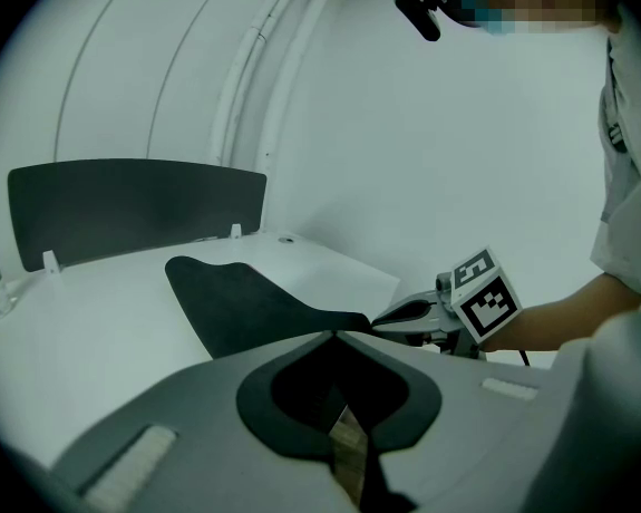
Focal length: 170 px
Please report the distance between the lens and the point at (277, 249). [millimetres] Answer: 614 millimetres
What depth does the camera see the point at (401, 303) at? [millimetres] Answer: 242 millimetres
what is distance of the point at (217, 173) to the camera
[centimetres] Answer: 45.6 centimetres
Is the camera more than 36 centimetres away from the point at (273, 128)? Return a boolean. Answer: true
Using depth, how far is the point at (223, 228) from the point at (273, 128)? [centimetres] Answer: 44.3 centimetres
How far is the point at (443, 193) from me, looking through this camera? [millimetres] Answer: 488 millimetres
